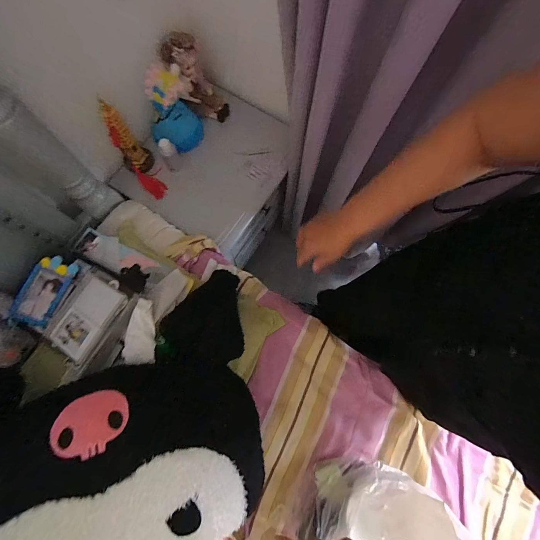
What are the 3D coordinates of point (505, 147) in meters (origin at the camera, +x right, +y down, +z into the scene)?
(0.237, -0.123, 0.290)

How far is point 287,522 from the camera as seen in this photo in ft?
1.863

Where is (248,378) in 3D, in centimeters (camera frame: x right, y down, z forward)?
(-4.6, 24.0, 64.4)

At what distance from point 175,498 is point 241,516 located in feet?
0.359

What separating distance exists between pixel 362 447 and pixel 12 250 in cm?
82.2

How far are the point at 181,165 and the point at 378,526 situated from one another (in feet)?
3.127

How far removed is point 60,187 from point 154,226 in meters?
0.205

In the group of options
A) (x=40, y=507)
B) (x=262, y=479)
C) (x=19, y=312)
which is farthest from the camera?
(x=19, y=312)

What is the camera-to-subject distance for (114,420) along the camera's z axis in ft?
1.321

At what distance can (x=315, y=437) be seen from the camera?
0.619 meters

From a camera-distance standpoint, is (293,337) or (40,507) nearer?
(40,507)

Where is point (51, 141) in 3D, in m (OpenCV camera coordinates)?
(-0.413, -0.243, 0.550)

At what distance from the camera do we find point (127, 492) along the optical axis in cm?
37.3

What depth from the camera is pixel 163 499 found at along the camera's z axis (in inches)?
15.15

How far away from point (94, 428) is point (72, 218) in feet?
1.639

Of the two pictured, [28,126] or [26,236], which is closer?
[28,126]

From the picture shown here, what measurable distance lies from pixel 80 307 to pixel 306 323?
471mm

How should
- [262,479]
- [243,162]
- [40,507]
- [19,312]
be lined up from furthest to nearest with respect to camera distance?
[243,162], [19,312], [262,479], [40,507]

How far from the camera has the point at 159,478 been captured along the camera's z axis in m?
0.385

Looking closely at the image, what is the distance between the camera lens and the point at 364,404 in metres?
0.641

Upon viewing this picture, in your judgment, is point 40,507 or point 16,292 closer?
point 40,507

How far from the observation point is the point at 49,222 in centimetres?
64.2

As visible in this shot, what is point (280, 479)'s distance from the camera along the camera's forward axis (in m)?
0.602
